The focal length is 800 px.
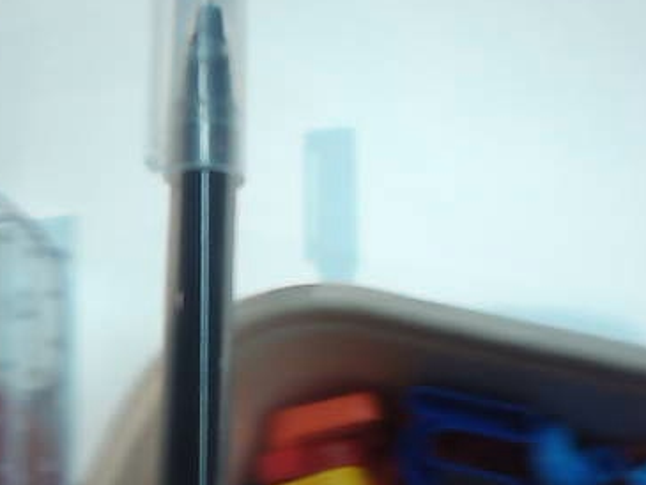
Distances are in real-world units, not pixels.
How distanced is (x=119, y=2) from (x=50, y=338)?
10.2cm

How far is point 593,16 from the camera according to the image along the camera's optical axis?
212 millimetres

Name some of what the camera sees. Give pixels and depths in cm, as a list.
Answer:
- pen [193, 395]: 8.7 cm

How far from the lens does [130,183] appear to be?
212 mm

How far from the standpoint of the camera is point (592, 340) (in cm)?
13.3

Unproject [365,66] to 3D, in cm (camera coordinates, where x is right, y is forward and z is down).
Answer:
(1.1, 21.5, -4.6)

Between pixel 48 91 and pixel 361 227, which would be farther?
pixel 48 91

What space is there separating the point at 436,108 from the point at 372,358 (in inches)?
3.28

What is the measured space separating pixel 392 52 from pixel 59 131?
0.306 ft

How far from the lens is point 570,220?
19.3 centimetres

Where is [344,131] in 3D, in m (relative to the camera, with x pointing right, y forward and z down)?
(0.005, 0.209, -0.028)

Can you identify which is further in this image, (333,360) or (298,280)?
(298,280)

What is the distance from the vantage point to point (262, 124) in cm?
21.3

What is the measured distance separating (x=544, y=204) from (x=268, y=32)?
8.8 cm

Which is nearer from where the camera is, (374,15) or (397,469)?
(397,469)

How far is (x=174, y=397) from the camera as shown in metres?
0.09

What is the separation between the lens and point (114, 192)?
21.2 centimetres

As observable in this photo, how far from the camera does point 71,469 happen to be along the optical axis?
0.610ft
